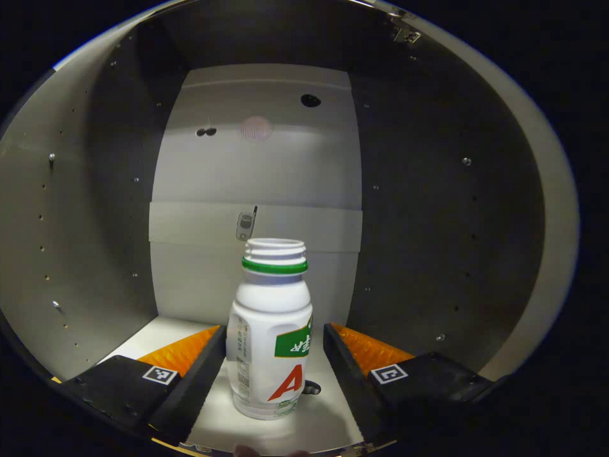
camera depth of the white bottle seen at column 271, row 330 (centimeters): 9.1
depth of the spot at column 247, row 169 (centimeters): 29.2
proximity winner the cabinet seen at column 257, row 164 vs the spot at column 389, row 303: spot at column 389, row 303
